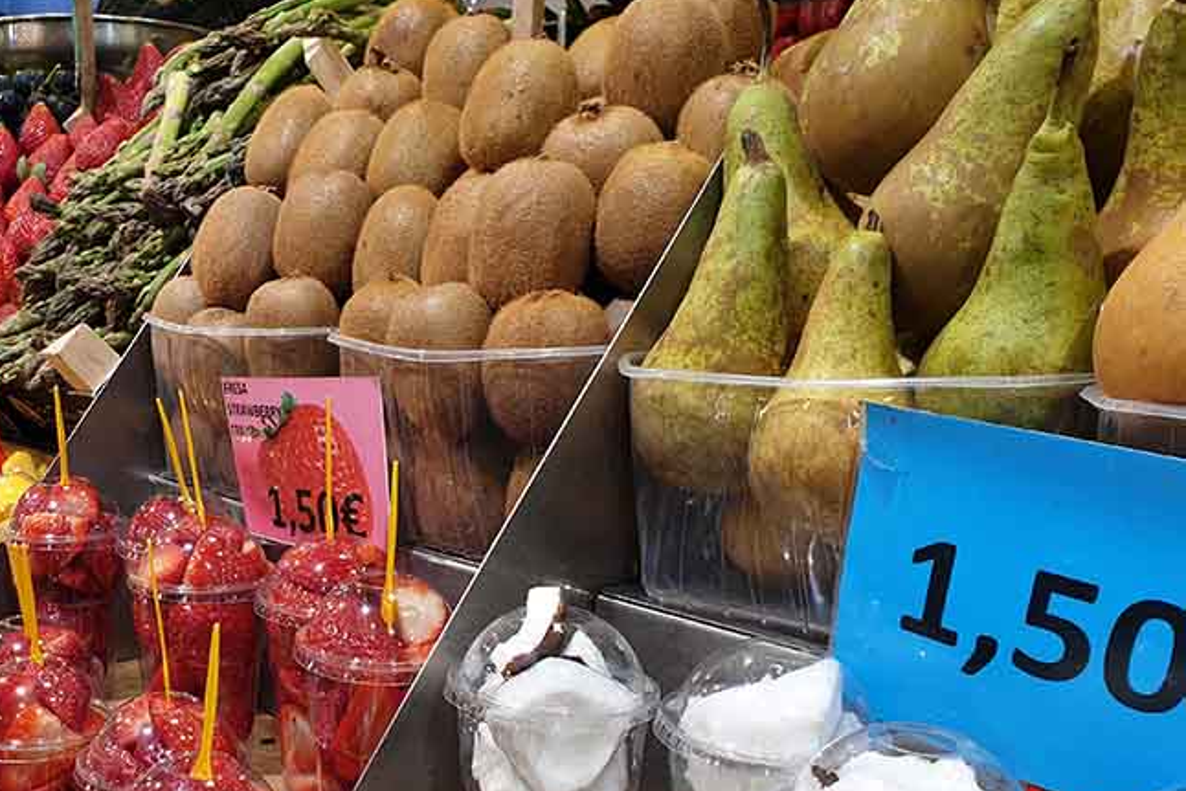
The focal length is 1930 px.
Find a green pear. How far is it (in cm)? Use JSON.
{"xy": [1027, 289], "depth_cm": 72.4}
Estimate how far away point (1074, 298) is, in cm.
71.9
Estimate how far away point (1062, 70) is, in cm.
75.3
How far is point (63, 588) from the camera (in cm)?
109.2
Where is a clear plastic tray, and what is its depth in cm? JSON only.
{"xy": [766, 478], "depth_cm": 77.8}
